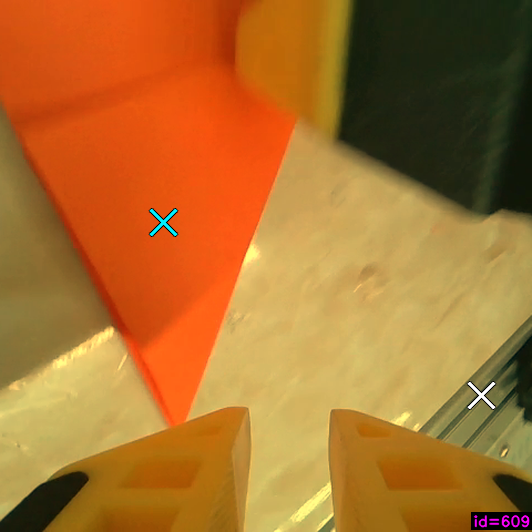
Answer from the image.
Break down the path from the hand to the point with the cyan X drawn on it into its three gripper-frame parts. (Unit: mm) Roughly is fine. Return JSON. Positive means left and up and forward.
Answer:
{"left_mm": 34, "up_mm": 32, "forward_mm": 41}
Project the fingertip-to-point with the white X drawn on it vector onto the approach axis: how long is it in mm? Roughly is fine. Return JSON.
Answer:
{"result_mm": 141}
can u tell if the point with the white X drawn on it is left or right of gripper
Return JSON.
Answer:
{"result": "right"}
